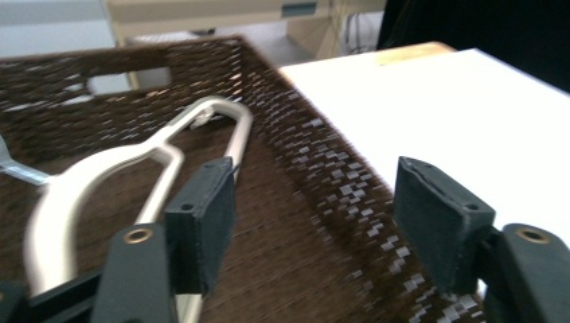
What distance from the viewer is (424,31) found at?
143.4 centimetres

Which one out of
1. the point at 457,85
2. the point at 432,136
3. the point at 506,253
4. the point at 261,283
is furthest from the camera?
the point at 457,85

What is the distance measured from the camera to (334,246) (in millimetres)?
275

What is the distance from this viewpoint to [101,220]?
28.2cm

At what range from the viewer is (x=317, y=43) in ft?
6.322

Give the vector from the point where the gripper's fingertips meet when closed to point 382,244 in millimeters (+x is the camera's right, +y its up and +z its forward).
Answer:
(59, -51, 91)

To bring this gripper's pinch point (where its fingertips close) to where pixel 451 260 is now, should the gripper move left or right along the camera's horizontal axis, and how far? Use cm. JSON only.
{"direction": "right", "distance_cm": 3.3}

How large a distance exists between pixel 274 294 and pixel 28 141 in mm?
305

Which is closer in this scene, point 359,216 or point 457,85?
point 359,216

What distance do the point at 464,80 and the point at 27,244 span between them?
2.326 ft

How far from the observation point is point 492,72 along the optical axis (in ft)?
2.019

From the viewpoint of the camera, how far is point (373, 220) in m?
0.208

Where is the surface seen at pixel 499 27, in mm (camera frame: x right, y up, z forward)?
(807, 505, 1091)

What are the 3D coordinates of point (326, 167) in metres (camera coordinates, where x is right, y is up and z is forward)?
(0.035, -0.005, 0.250)

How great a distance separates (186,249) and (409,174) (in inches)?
2.77

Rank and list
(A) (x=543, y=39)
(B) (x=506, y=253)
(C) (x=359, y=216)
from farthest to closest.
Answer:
(A) (x=543, y=39) > (C) (x=359, y=216) > (B) (x=506, y=253)

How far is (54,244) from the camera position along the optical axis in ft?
0.620

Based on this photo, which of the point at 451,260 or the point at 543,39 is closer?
the point at 451,260

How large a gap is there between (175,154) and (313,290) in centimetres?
18.9

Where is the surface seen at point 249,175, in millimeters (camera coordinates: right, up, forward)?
(-42, -16, 339)

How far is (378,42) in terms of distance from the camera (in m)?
1.640

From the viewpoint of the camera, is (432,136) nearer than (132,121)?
No

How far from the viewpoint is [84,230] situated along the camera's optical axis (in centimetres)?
27.2

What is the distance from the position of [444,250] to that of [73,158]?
389 mm

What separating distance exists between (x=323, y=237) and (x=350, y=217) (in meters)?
0.059

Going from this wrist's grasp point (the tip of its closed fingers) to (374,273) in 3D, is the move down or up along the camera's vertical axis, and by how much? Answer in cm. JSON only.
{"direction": "down", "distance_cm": 8.0}

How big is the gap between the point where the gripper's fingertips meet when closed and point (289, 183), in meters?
0.218
